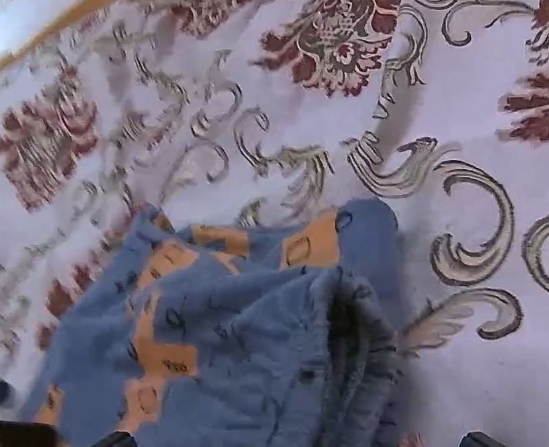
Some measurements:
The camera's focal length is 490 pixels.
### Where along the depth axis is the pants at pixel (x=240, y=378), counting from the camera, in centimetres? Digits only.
17.8

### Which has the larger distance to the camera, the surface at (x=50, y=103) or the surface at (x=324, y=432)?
surface at (x=50, y=103)

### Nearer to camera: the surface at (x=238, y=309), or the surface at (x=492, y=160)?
surface at (x=238, y=309)

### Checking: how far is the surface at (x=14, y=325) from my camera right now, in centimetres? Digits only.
39.5

